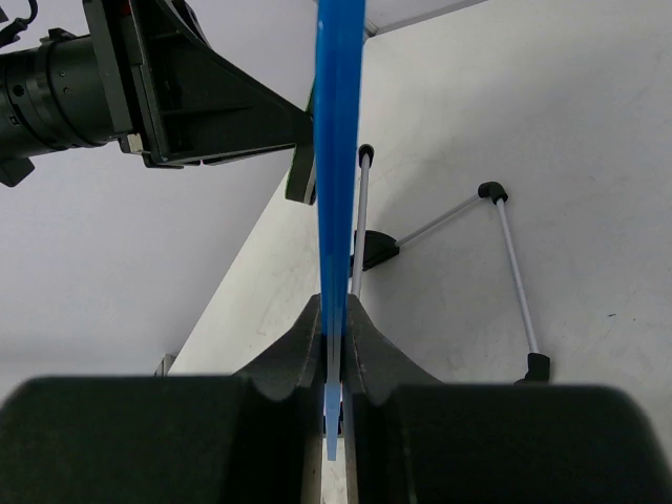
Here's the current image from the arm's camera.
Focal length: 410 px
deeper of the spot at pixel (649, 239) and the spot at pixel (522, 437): The spot at pixel (649, 239)
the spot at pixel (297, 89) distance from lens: 73 centimeters
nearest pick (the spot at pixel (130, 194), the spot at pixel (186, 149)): The spot at pixel (186, 149)
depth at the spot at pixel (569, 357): 21 centimeters
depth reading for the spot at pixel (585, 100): 27 centimeters
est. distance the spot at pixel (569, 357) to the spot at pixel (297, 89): 66 centimeters
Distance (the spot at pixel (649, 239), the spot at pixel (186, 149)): 24 centimeters
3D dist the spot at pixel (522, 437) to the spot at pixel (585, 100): 31 centimeters
